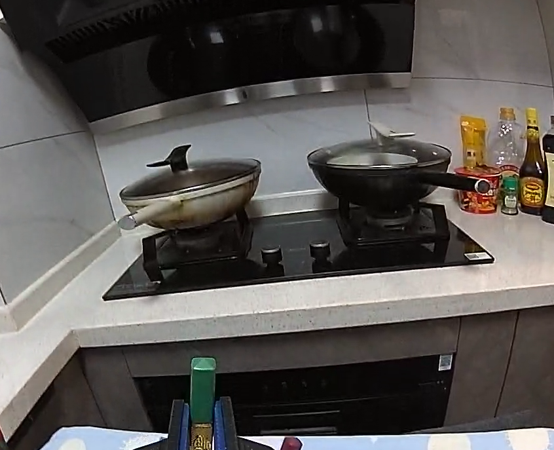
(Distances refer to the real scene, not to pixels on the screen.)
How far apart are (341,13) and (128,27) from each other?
490 mm

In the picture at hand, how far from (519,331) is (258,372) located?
19.13 inches

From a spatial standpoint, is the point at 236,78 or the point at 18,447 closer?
the point at 18,447

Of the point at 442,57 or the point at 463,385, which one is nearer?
the point at 463,385

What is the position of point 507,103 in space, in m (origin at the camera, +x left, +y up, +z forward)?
(-0.716, 0.405, 1.071)

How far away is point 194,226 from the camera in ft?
2.79

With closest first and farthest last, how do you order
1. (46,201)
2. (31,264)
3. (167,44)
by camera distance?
(31,264), (46,201), (167,44)

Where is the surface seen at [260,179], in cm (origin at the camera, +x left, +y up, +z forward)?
(4.3, 13.0, 116.8)

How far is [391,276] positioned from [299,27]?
62.0 centimetres

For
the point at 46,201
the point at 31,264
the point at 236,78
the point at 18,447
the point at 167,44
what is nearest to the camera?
the point at 18,447

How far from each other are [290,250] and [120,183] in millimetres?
622

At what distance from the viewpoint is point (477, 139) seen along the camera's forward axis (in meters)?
1.06

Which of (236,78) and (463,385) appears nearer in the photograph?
(463,385)

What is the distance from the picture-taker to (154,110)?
1054mm

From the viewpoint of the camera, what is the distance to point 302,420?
27.02 inches

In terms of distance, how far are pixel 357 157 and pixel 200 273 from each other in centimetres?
40.0

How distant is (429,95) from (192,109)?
2.192 feet

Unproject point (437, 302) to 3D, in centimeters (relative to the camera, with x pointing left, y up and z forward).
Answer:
(-25.8, -11.1, 60.4)

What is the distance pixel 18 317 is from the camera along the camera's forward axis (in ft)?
2.15

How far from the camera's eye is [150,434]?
417 millimetres

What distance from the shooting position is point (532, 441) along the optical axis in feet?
1.16

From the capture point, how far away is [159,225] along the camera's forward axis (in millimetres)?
828

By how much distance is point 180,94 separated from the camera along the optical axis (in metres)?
1.03
